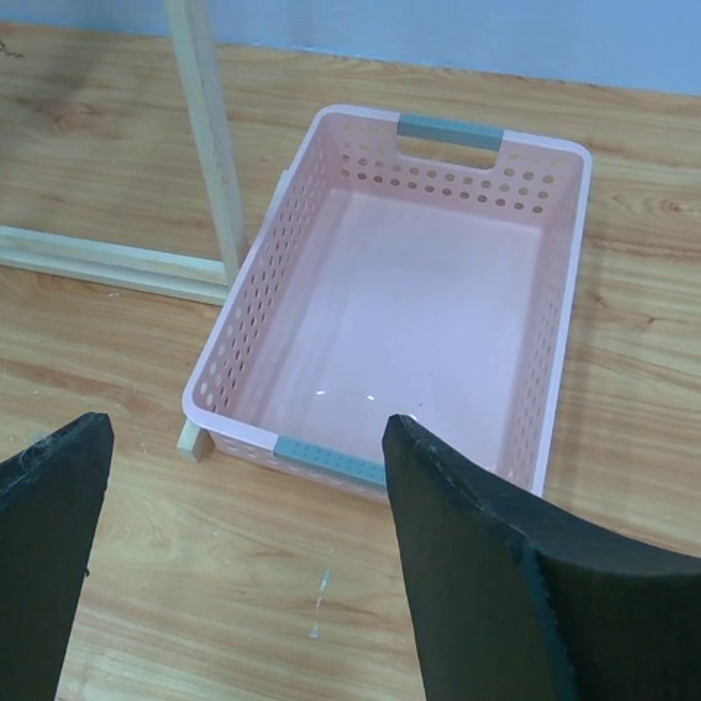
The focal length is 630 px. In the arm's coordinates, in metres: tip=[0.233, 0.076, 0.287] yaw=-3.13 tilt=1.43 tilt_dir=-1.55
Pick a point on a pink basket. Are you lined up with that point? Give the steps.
Pink basket: pixel (395, 313)
Going straight down, the gripper lands at: (303, 619)
Offset right in the image ≈ 0.078 m
Offset up in the image ≈ 0.222 m
Image right, in the arm's axes = (cos(yaw), sin(yaw)) = (cos(-3.13), sin(-3.13)) = (-1.000, -0.012)
Image up, in the arm's axes = (-sin(yaw), cos(yaw)) = (0.012, -1.000)
Move = offset right × image right + offset up × image up = 0.078 × (-1.000, -0.012) + 0.222 × (0.012, -1.000) = (-0.075, -0.223) m
Target = tip + move = (0.233, 0.076) + (-0.075, -0.223) = (0.158, -0.147) m
Length of the move = √((-0.075)² + (-0.223)²) = 0.235 m
Lined up (within 0.02 m)? 0.235 ≥ 0.02, so no
